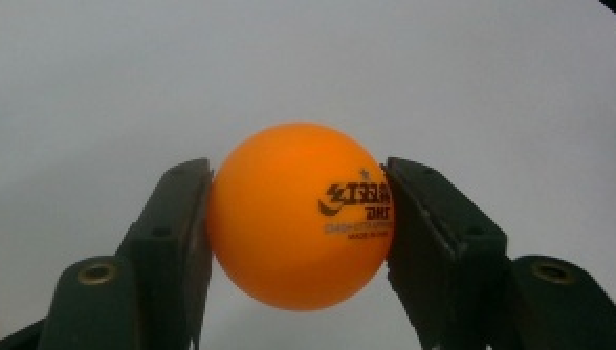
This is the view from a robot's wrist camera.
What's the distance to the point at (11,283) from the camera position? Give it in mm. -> 162 millimetres.
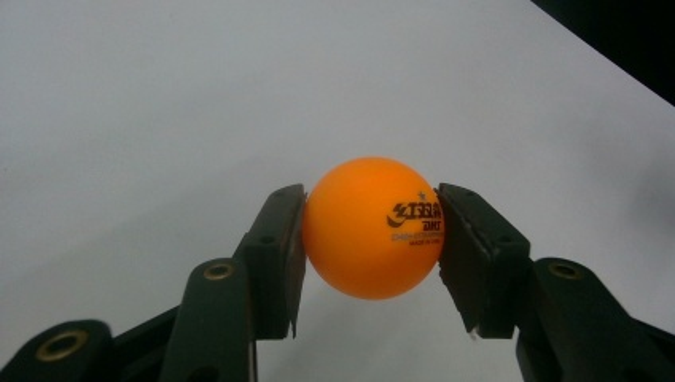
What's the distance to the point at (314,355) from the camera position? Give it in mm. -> 159 millimetres.
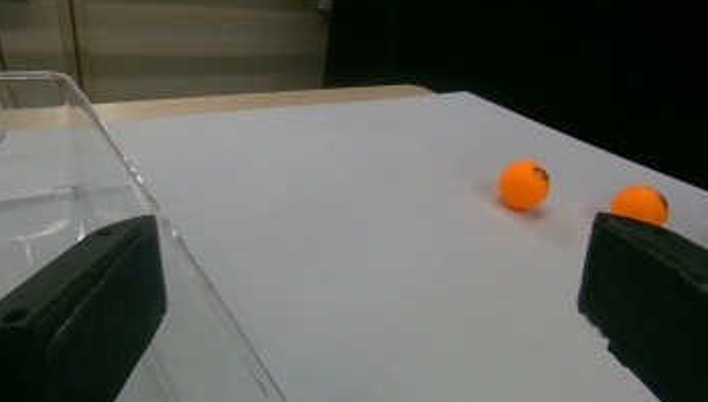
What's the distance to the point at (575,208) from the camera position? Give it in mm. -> 407 millimetres.
